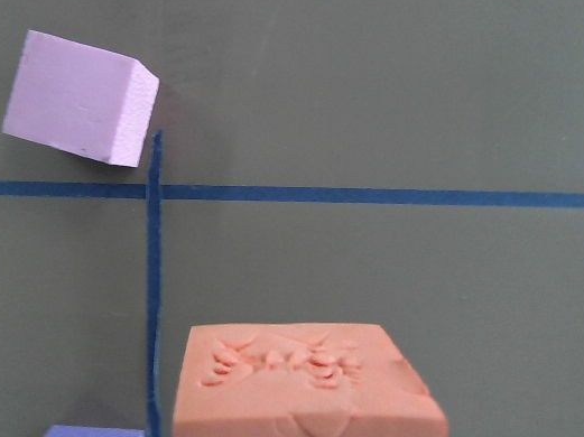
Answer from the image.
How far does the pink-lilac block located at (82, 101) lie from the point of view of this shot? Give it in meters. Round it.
0.28 m
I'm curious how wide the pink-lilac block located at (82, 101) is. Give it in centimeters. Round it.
8 cm
